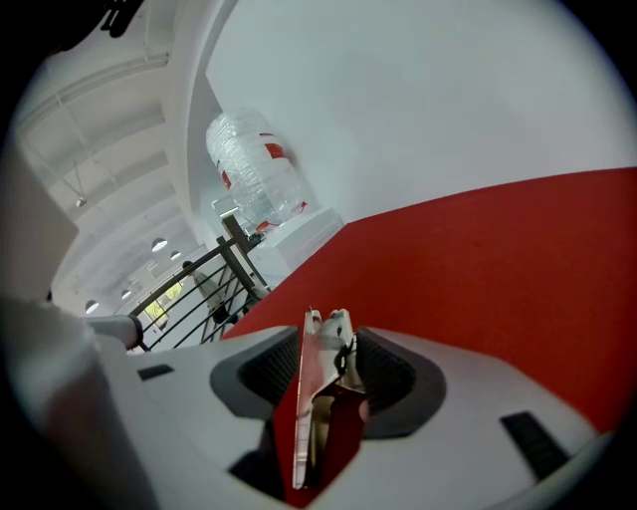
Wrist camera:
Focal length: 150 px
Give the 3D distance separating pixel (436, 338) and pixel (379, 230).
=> They're about 281 mm apart.
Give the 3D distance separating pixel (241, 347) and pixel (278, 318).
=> They're about 173 mm apart.
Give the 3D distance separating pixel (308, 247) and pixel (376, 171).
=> They're about 299 mm apart.
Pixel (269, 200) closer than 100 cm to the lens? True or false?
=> True.
